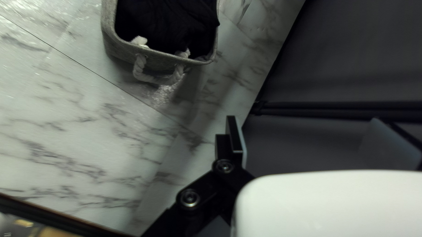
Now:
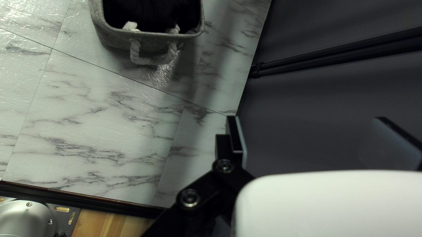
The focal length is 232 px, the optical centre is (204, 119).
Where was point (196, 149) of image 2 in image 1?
[183, 179]
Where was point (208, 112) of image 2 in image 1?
[202, 141]
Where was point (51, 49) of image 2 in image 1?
[51, 48]
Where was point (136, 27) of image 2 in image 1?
[146, 43]
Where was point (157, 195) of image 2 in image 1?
[133, 222]
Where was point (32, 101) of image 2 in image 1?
[16, 98]
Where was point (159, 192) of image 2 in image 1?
[135, 219]
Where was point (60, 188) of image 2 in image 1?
[26, 199]
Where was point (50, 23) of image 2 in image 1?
[55, 21]
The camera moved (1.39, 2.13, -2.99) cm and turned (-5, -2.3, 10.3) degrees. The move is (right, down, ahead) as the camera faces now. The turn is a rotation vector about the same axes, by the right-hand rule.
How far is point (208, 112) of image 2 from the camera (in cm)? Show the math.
Same point in image 1: (202, 141)
Lens distortion: small
With the camera's turn undone = (202, 141) rotated by (5, 2.3, -10.3) degrees = (213, 120)
Shift in y = 120 - 112 = 8 px, too small to triangulate
Estimated depth: about 62.8 cm
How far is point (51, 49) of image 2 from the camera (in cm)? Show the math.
Same point in image 1: (51, 48)
Lens distortion: small
With the camera's turn undone = (51, 48) rotated by (5, 2.3, -10.3) degrees = (48, 56)
Shift in y = 56 - 49 = 7 px, too small to triangulate
Estimated depth: about 47.1 cm
